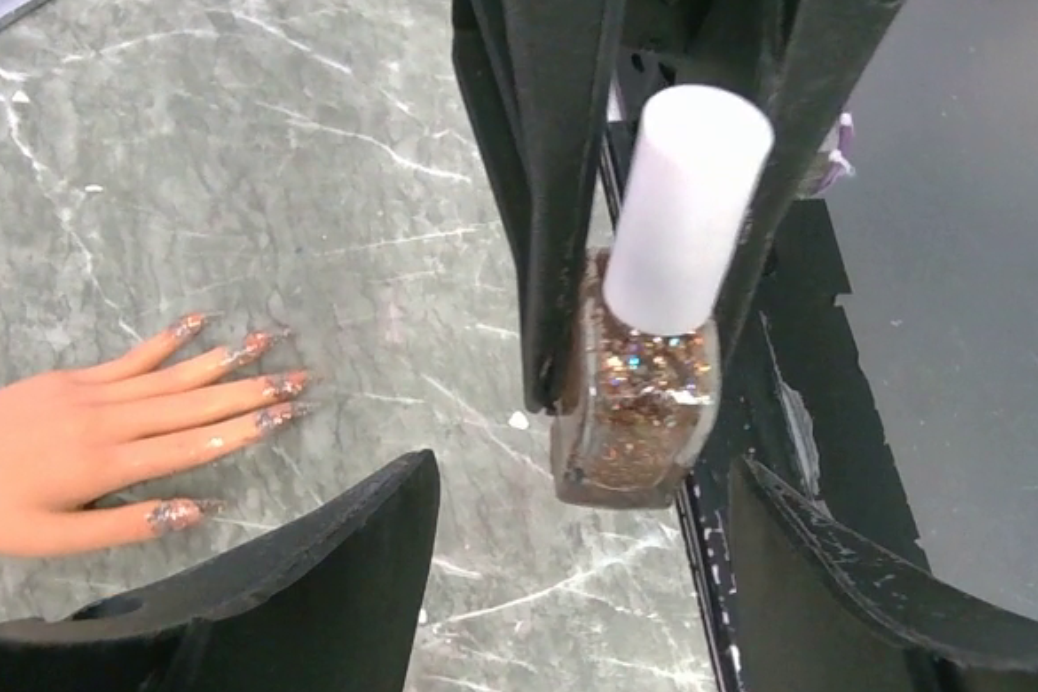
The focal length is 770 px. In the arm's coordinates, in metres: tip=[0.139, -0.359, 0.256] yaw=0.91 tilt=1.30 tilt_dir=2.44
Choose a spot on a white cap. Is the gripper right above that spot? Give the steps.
White cap: at (701, 132)
Where the gripper would land: (582, 474)
Error right in the image ~ 0.007 m
Error up in the image ~ 0.019 m
Image right, in the arm's axes = (cos(yaw), sin(yaw)) = (cos(0.91), sin(0.91)) = (0.614, 0.790)
Image up, in the arm's axes = (-sin(yaw), cos(yaw)) = (-0.790, 0.614)
Move = error right * image right + error up * image up = 0.007 * (0.614, 0.790) + 0.019 * (-0.790, 0.614) = (-0.011, 0.017) m
Target = tip + move = (0.139, -0.359) + (-0.011, 0.017) = (0.128, -0.342) m
Distance to move = sqrt((-0.011)**2 + 0.017**2) = 0.02025 m
Lined up (within 0.02 m)? 0.02025 >= 0.02, so no
